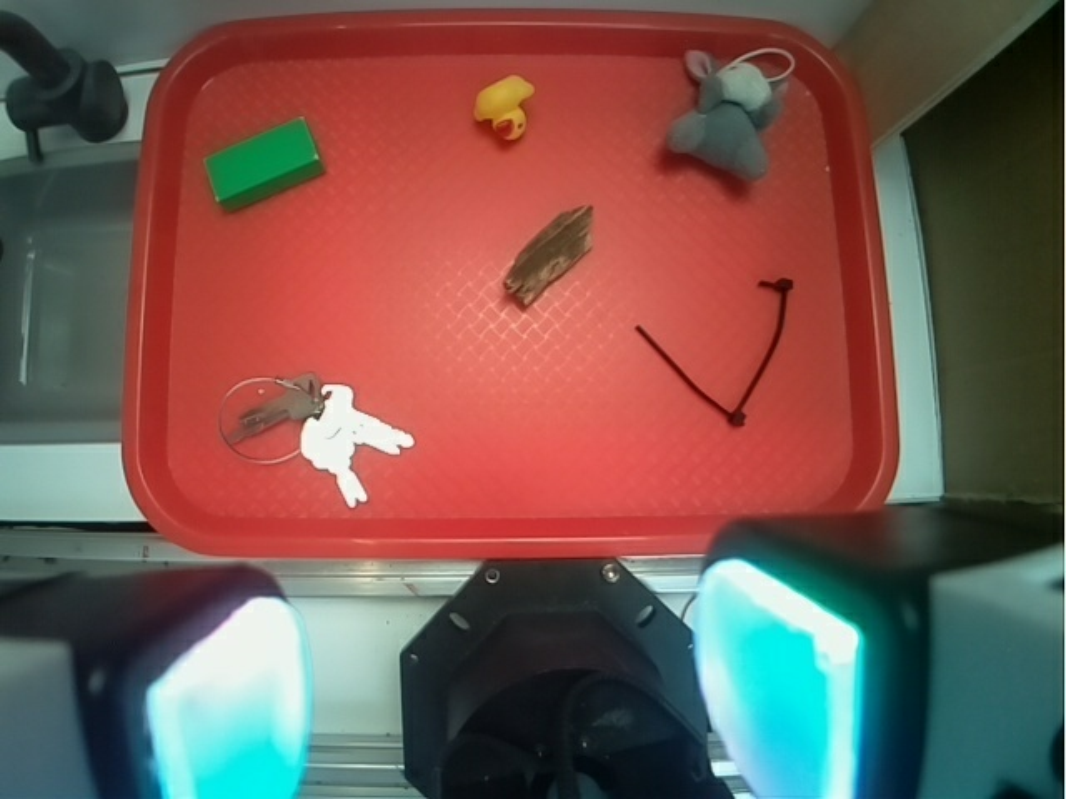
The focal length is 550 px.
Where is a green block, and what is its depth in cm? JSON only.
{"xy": [264, 162], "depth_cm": 29.0}
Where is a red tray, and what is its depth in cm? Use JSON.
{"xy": [500, 523], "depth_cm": 28.6}
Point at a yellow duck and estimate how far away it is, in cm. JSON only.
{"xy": [503, 107], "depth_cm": 29.0}
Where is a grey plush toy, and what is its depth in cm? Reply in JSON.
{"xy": [725, 114], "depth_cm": 27.1}
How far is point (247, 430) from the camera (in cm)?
28.8
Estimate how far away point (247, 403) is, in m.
0.289
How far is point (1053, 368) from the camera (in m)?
0.238
